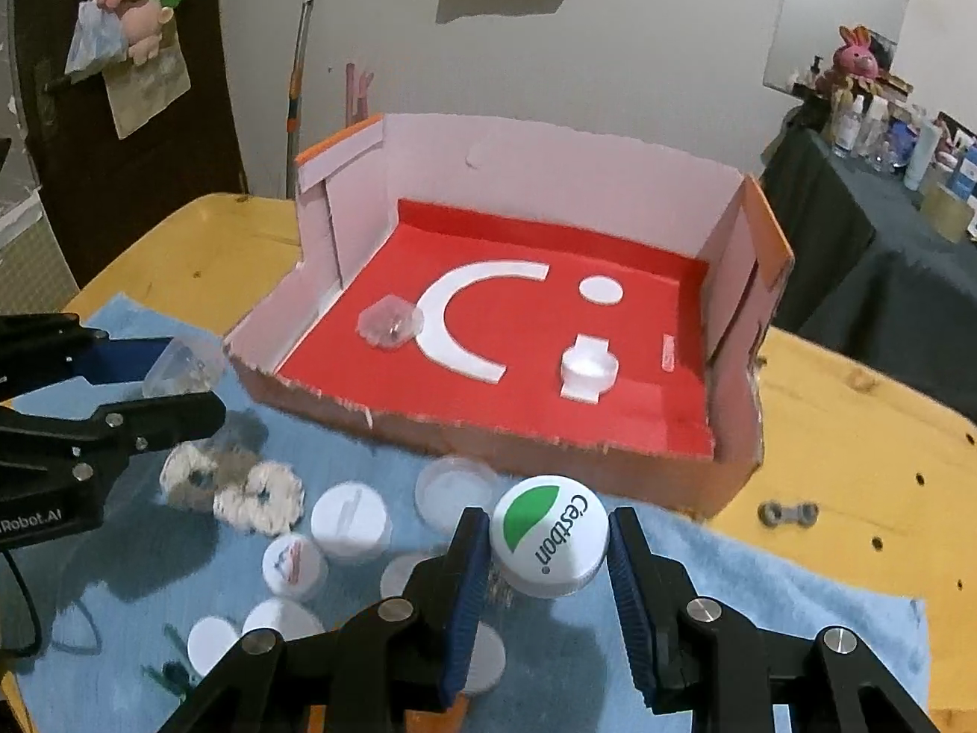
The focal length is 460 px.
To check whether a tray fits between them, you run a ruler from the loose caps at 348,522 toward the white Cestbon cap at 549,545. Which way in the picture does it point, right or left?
Right

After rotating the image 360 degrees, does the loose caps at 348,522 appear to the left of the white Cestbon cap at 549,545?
Yes

